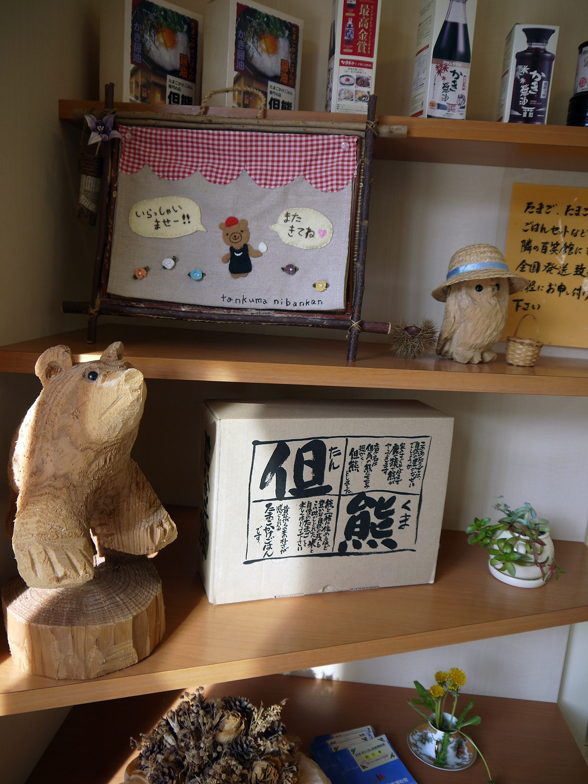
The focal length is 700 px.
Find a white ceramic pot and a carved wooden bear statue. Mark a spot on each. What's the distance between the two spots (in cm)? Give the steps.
White ceramic pot: pixel (525, 572), depth ~ 94.2 cm
Carved wooden bear statue: pixel (81, 472), depth ~ 66.4 cm
Offset across the image ~ 54.2 cm
Depth offset = 94.2 - 66.4 = 27.8 cm
Distance = sqrt(offset across the image**2 + depth offset**2) = sqrt(54.2**2 + 27.8**2) = 60.9 cm
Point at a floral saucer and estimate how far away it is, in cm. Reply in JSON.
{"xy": [427, 748], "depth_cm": 102.0}
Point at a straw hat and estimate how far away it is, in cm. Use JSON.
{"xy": [478, 269], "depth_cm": 84.2}
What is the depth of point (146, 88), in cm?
85.5
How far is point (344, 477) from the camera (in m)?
0.859
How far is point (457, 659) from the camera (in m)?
1.161
